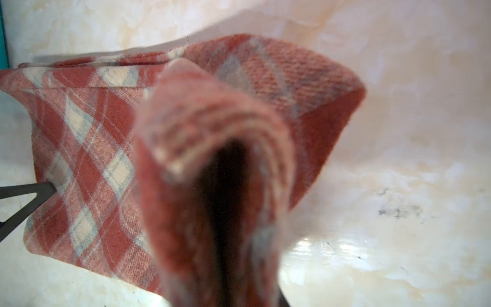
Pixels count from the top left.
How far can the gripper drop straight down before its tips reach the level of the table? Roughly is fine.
3 inches
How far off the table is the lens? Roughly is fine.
6 inches
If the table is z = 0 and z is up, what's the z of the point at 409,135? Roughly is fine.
0 inches
